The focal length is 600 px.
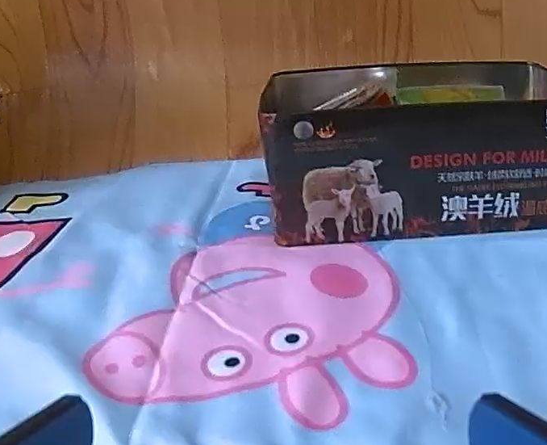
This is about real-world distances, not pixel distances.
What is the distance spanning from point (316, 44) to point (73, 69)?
0.769ft

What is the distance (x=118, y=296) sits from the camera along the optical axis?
1.086 ft

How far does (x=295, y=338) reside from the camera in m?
0.283

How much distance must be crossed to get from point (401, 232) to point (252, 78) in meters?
0.252

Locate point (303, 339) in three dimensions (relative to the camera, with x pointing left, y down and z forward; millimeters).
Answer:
(-14, 55, 281)

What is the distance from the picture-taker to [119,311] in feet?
1.042

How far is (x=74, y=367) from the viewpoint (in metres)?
0.278

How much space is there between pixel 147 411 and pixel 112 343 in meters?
0.057

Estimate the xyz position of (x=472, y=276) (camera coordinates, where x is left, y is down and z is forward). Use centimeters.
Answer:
(-10.7, 2.8, 31.1)

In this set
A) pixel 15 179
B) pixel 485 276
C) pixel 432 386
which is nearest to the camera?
pixel 432 386

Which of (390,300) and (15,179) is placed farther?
(15,179)

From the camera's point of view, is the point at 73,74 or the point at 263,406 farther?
the point at 73,74

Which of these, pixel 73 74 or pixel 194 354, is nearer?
pixel 194 354

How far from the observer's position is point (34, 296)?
0.338 metres

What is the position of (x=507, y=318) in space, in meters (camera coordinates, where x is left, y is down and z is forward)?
(-0.115, 0.046, 0.277)

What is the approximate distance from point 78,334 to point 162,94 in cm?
30.2

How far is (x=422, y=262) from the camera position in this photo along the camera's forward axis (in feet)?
1.082

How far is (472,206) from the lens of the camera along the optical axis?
13.52 inches

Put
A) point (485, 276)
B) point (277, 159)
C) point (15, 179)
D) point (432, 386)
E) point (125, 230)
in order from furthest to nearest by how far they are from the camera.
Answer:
point (15, 179), point (125, 230), point (277, 159), point (485, 276), point (432, 386)

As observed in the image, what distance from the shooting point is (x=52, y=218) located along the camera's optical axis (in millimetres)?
441

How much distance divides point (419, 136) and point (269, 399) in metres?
0.169

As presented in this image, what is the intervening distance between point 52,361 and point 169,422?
3.14 inches

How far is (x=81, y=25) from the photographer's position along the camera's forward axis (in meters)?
0.533
